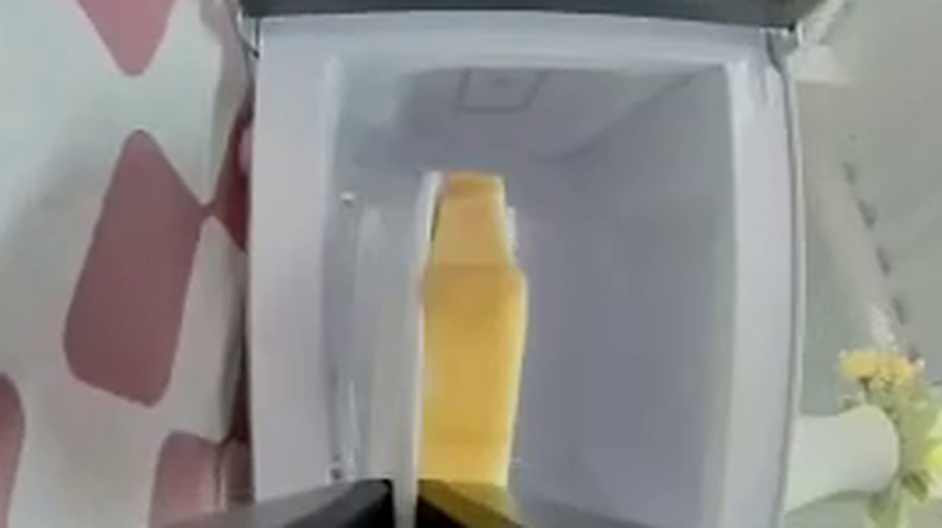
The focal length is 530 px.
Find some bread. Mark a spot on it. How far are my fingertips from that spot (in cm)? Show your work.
Where the fingertips would meet: pixel (453, 472), depth ~ 11.0 cm
Bread: pixel (467, 344), depth ~ 11.4 cm
Forward = object depth - fingertip depth = 11.4 - 11.0 = 0.4 cm
Right of the fingertips ~ 0.3 cm
Down from the fingertips ~ -2.8 cm
Total distance = sqrt(forward**2 + right**2 + down**2) = sqrt(0.4**2 + 0.3**2 + (-2.8)**2) = 2.8 cm
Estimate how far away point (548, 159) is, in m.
0.449
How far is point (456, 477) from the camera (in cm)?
11.5
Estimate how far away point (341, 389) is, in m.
0.221
